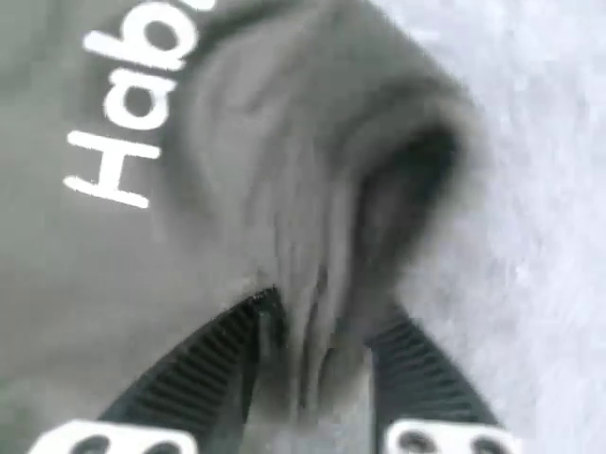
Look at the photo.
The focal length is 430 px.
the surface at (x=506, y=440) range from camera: 0.075 m
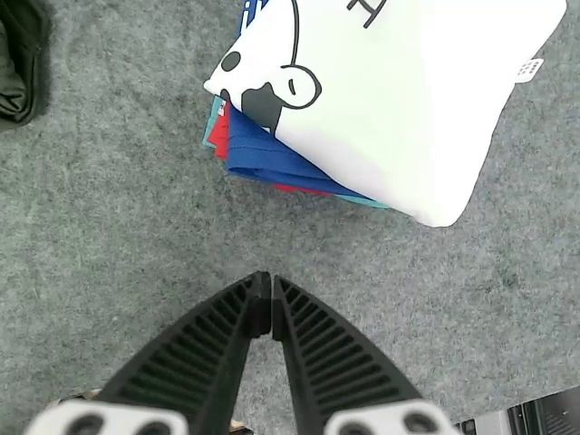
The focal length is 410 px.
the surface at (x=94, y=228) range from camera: 0.251 m
